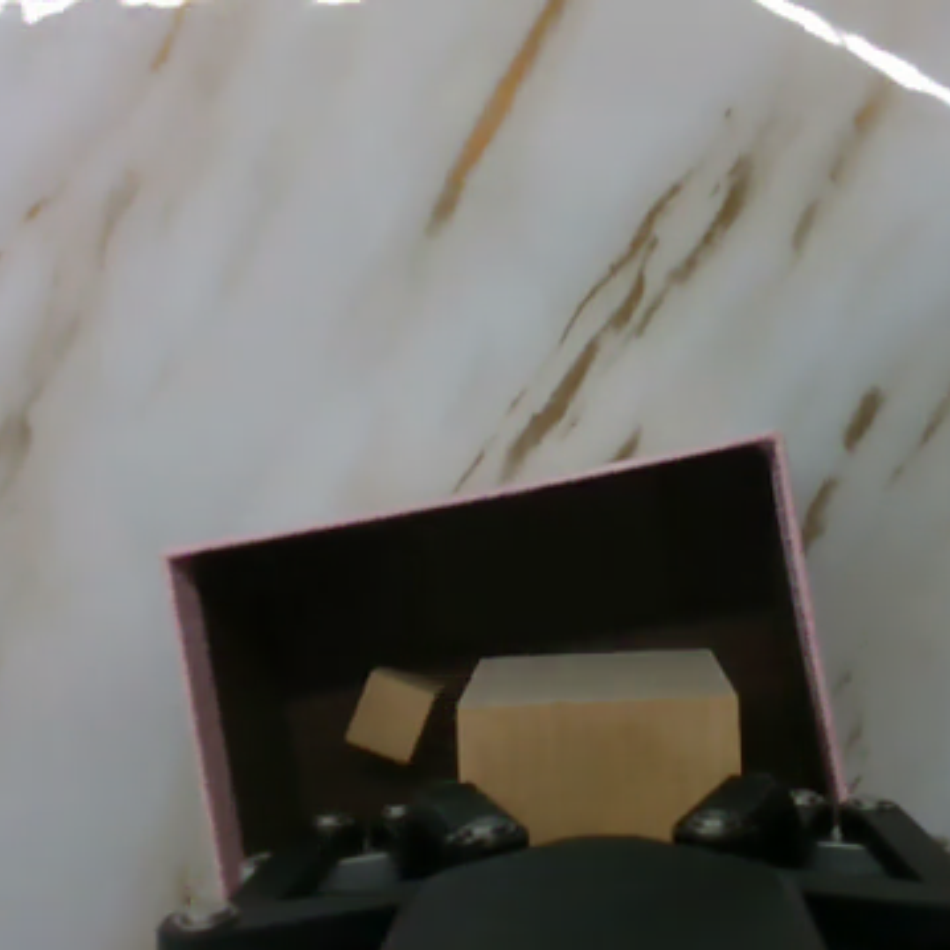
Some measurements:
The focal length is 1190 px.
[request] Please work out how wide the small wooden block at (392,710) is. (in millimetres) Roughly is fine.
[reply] Around 18 mm, I'd say.
